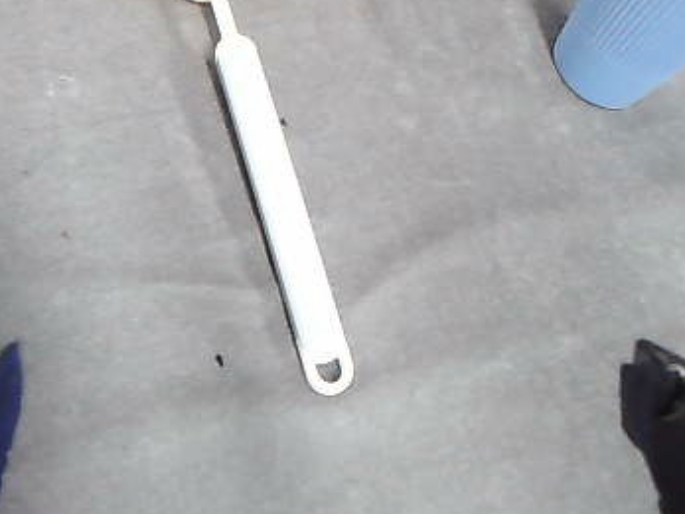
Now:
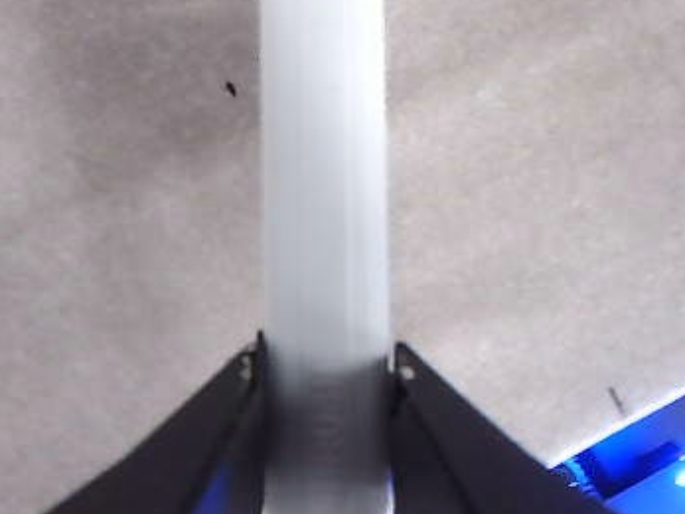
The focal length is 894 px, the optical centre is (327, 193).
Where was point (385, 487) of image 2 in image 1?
moved
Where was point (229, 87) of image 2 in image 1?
[218, 359]
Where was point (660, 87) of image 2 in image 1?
[550, 410]
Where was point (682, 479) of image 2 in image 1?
out of view
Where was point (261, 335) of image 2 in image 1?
moved
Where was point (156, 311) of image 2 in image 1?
out of view
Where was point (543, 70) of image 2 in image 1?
[465, 382]
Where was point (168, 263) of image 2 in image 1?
[147, 508]
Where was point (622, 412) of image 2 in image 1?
out of view
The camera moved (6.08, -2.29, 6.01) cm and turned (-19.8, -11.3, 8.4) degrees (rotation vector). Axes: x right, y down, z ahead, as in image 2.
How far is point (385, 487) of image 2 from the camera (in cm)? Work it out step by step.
Match in image 1: it moved, so can't triangulate
Depth ~ 12.1 cm
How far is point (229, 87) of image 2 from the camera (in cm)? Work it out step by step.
Match in image 1: (218, 359)
Lens distortion: small
Corrected for the turn = (218, 359) rotated by (19.8, 11.3, -8.4) degrees = (399, 48)
Shift in x = 399 - 229 = 170 px
Pixels from centre = 399 - 327 = 72 px
Depth = (focal length * move right - pixels from centre * move ahead) / shift = (894 * 6.08 - 72 * 6.01) / 170 = (5435.52 - 432.72) / 170 = 5002.8 / 170 = 29.4 cm
